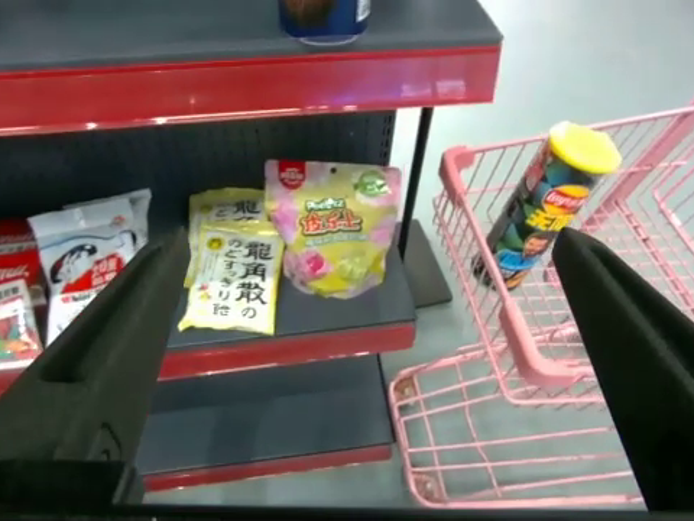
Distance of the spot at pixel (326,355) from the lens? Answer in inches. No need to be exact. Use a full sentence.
The z-distance from the camera to the spot at pixel (326,355) is 27in.
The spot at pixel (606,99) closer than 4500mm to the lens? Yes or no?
Yes
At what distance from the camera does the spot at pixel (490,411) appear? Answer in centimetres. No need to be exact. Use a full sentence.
The distance between the lens and the spot at pixel (490,411) is 109cm.
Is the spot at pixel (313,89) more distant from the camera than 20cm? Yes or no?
Yes
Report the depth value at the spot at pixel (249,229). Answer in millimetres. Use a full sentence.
The camera sees the spot at pixel (249,229) at a depth of 742mm.
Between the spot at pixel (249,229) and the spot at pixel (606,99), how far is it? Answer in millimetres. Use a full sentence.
The straight-line distance between the spot at pixel (606,99) and the spot at pixel (249,229) is 2043mm.
